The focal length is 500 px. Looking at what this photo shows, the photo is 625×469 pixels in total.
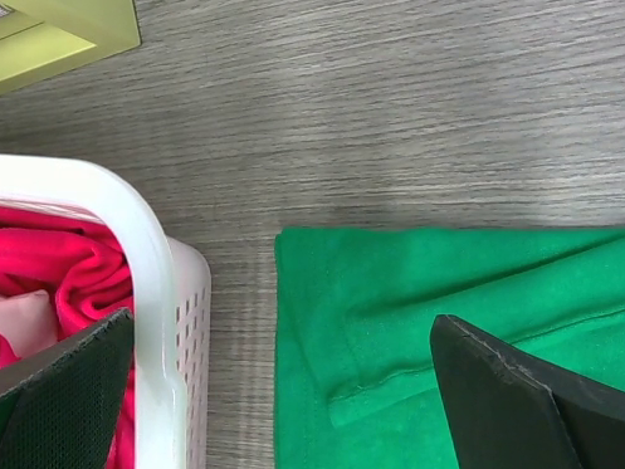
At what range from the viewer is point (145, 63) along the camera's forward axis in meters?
0.254

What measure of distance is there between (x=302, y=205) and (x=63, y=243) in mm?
106

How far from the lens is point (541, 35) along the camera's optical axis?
20.4 cm

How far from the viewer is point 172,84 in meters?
0.251

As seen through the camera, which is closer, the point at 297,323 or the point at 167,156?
the point at 297,323

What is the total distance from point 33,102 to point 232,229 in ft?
0.457

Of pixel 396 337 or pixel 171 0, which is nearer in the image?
pixel 396 337

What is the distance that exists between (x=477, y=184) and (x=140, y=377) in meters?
0.155

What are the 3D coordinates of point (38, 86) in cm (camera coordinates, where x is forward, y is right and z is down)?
(27.3, -15.2, -8.2)

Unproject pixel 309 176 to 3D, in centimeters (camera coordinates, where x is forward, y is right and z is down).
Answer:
(23.4, -0.1, -2.7)

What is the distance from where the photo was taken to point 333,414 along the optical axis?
0.746ft

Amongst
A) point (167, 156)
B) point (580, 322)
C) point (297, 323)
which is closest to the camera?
point (580, 322)

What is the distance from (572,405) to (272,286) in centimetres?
17.5

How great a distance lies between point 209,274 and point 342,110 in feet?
0.339

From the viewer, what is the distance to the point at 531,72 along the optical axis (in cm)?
20.6

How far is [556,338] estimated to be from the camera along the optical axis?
0.667 feet

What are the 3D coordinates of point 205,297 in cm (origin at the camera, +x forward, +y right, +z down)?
(23.8, -5.2, 3.1)

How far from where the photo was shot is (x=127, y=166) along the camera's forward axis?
26.1 centimetres

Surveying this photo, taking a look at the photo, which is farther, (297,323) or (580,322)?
(297,323)

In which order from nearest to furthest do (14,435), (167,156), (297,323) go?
(14,435)
(297,323)
(167,156)

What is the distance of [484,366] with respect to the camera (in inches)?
4.37

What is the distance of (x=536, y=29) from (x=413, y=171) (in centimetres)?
7.3

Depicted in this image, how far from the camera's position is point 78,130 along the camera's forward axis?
0.268 m
